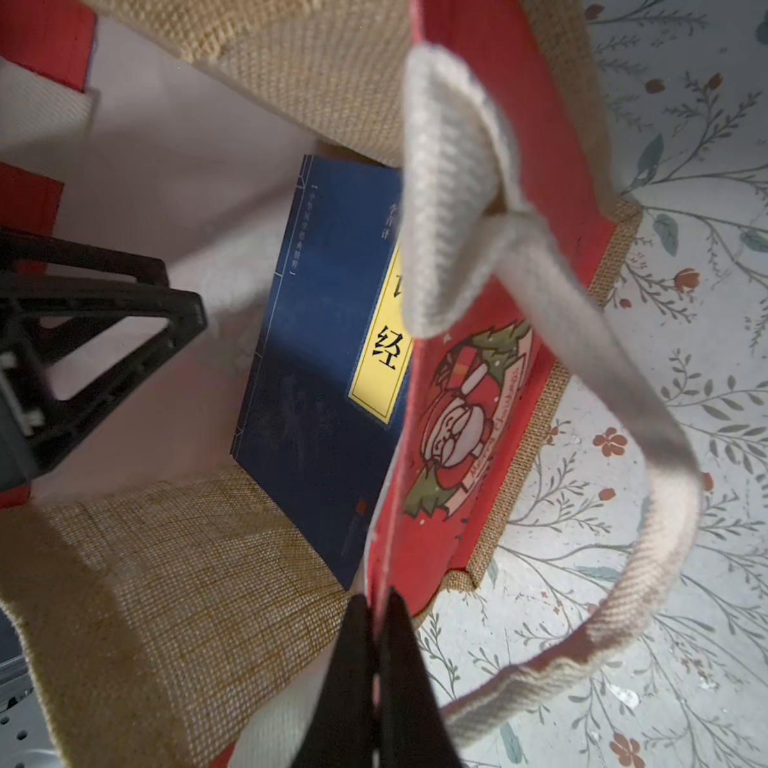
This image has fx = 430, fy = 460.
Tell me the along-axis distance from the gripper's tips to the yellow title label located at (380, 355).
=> Looks like 11.9 cm.
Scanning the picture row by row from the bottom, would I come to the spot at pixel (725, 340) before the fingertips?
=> No.
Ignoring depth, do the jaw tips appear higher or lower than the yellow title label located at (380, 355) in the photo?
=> The jaw tips are lower in the photo.
